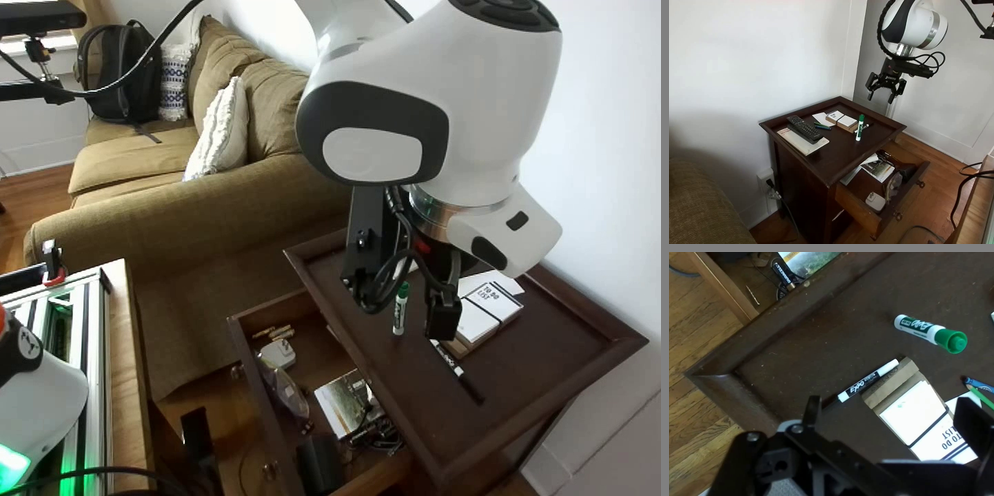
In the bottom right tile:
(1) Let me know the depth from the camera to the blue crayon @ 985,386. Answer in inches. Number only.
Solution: 13.8
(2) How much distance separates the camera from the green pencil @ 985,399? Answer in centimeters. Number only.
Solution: 35.9
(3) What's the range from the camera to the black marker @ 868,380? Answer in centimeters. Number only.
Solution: 32.0
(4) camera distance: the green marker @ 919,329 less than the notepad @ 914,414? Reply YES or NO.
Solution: YES.
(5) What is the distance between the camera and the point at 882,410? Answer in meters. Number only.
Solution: 0.325
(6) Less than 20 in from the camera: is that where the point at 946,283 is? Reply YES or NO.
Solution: YES.
